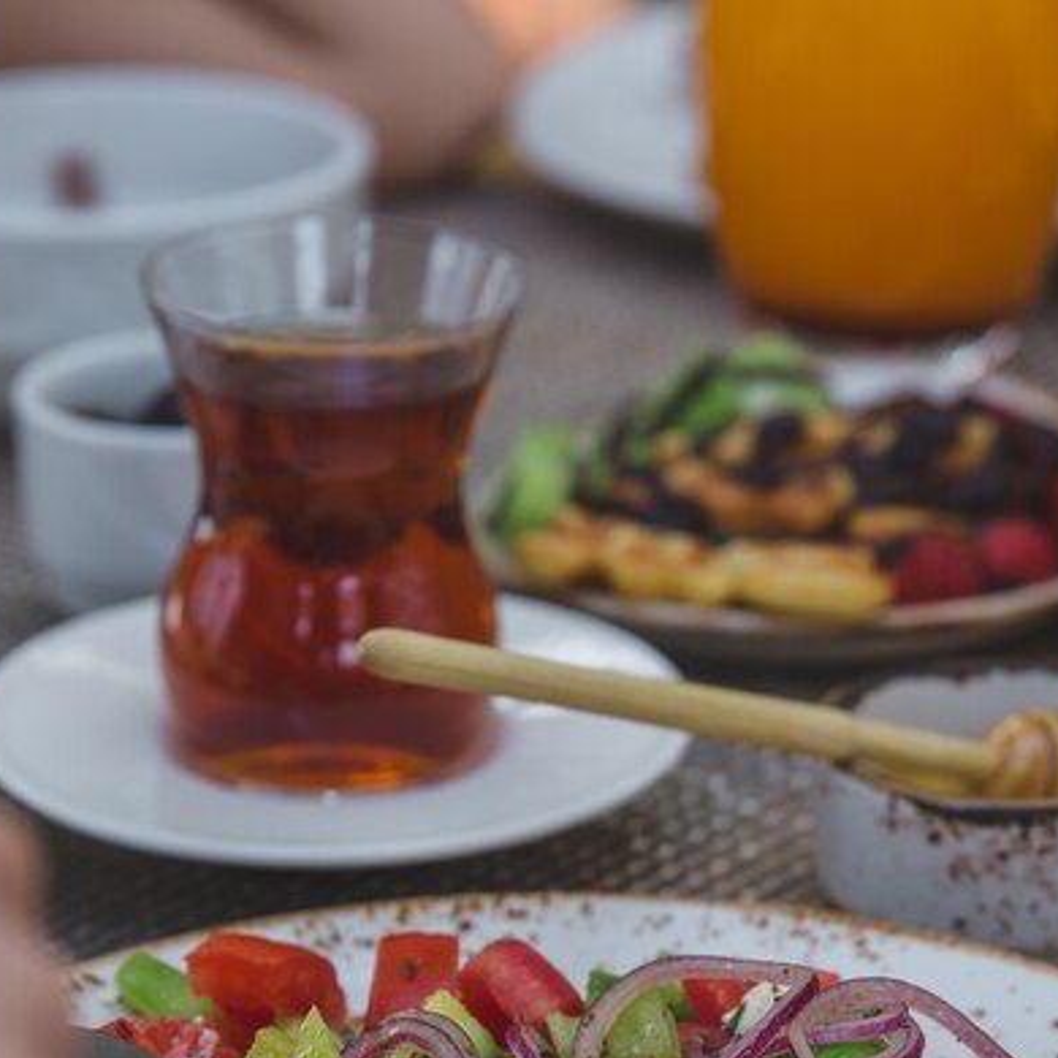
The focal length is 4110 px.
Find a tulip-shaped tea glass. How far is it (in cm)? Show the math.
Location: (324, 495)
Endpoints: (313, 788), (340, 223)
Size in pixels = √((340 − 313)² + (788 − 223)²) = 566 px
Real size ≈ 9.8 cm
Depth = focal length × real size / size in pixels = 4110 × 9.8 / 566 = 71.2 cm
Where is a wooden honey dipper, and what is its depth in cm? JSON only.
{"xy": [785, 722], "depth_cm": 66.0}
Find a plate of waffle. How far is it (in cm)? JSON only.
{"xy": [815, 511], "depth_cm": 80.2}
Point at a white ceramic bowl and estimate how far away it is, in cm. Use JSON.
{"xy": [4, 231], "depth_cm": 87.4}
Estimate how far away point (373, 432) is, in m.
0.709
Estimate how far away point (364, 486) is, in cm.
71.4
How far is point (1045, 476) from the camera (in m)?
0.813
